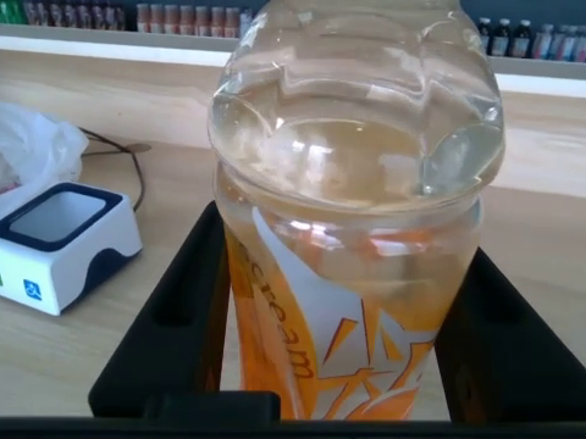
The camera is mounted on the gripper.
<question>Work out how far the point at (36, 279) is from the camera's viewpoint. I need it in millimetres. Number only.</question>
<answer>326</answer>
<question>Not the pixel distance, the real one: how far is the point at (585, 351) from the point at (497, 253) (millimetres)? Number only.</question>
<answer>139</answer>
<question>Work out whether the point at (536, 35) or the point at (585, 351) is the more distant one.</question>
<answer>point at (536, 35)</answer>
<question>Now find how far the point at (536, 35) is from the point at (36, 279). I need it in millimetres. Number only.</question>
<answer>2016</answer>
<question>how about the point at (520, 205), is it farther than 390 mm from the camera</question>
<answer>yes</answer>
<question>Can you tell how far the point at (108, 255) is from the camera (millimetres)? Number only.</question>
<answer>375</answer>
